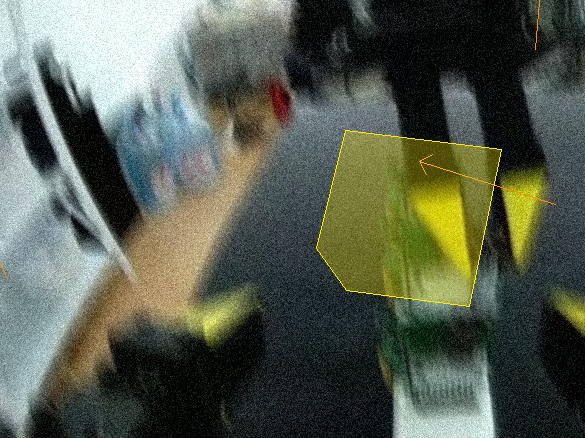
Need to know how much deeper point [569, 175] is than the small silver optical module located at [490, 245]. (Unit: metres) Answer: 0.28 m
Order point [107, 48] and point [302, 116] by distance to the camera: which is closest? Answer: Point [302, 116]
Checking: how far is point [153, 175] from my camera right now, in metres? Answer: 1.99 m
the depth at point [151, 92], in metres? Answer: 2.48 m
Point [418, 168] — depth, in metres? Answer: 0.17 m
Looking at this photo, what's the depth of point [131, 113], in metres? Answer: 2.24 m
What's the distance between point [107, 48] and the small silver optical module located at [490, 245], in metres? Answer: 2.47 m
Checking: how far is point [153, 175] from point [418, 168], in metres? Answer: 2.01 m
